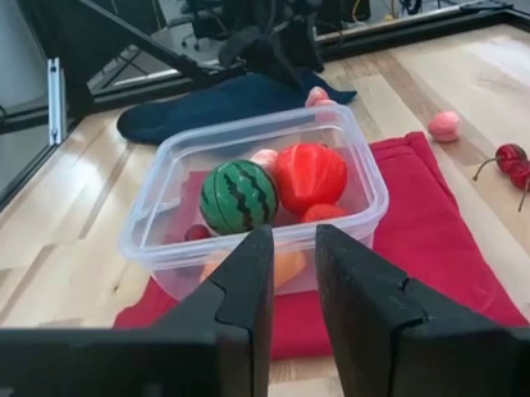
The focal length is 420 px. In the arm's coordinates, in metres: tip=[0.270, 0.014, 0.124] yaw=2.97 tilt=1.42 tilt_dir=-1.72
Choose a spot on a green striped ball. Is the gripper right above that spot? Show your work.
Green striped ball: pixel (237, 196)
Spot straight below the gripper: below the image
Offset right in the image: about -0.040 m
Offset up in the image: about 0.170 m
Image right, in the arm's axes = (cos(yaw), sin(yaw)) = (cos(2.97), sin(2.97)) = (-0.985, 0.171)
Image up, in the arm's axes = (-sin(yaw), cos(yaw)) = (-0.171, -0.985)
Move = offset right * image right + offset up * image up = -0.040 * (-0.985, 0.171) + 0.170 * (-0.171, -0.985) = (0.010, -0.174) m
New position = tip + move = (0.270, 0.014) + (0.010, -0.174) = (0.280, -0.160) m
Distance to move = sqrt(0.010^2 + (-0.174)^2) = 0.174 m
Lined up (within 0.02 m)? 0.174 >= 0.02, so no
